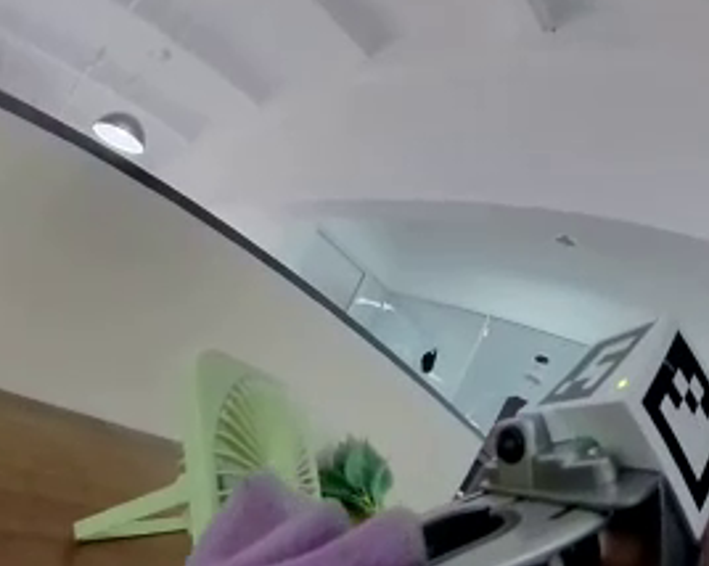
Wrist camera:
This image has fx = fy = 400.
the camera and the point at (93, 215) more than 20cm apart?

yep

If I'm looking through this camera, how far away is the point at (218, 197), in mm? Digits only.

4319

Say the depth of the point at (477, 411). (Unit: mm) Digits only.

3919

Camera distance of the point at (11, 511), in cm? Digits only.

13.2

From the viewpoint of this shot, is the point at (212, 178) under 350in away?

yep

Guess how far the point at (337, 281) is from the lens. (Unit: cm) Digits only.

462.7

